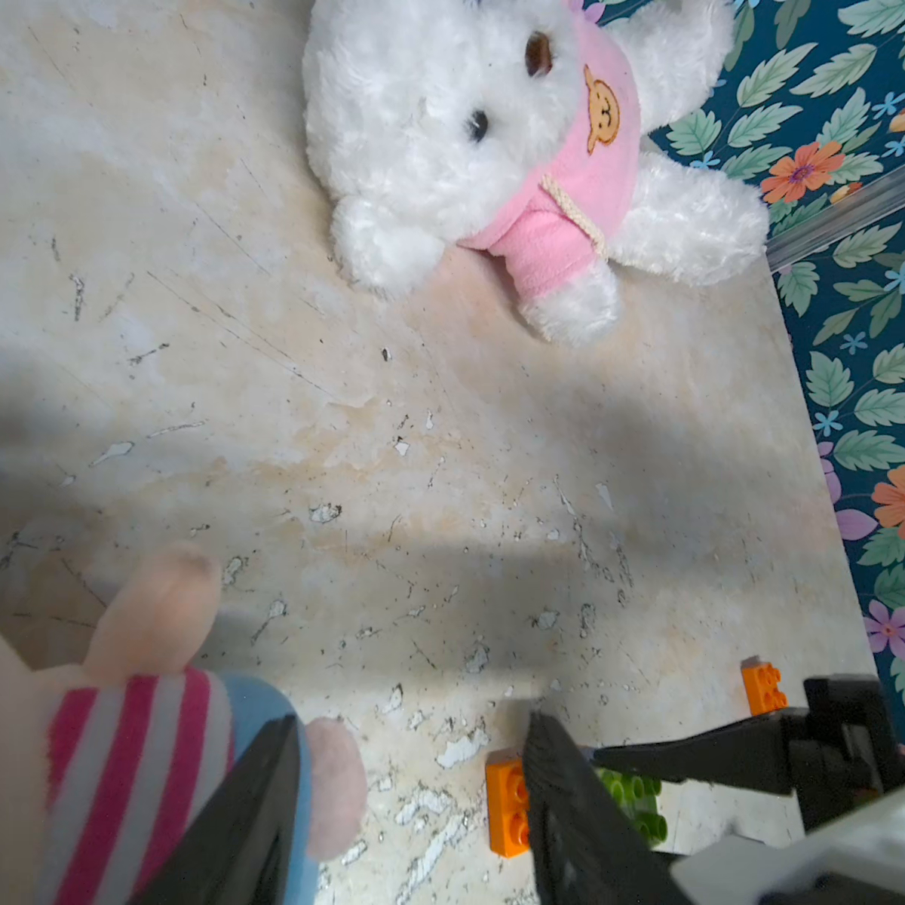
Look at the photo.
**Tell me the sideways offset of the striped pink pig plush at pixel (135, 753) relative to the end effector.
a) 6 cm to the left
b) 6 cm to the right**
a

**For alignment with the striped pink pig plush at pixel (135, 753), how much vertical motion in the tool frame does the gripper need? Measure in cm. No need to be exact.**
1 cm down.

